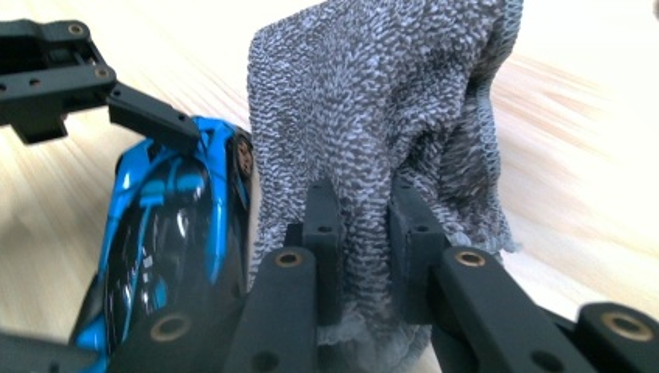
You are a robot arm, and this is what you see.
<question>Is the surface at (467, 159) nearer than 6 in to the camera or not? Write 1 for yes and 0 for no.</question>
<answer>1</answer>
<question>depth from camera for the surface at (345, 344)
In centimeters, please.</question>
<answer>It's roughly 8.1 cm from the lens.</answer>
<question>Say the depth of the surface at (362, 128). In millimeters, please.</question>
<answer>I'd say 77 mm.</answer>
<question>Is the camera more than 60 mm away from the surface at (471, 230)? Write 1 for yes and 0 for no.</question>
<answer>1</answer>
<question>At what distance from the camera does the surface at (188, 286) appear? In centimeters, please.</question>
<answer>13.3 cm or so.</answer>
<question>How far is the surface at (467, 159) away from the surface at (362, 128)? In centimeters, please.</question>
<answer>It comes to 3.1 cm.</answer>
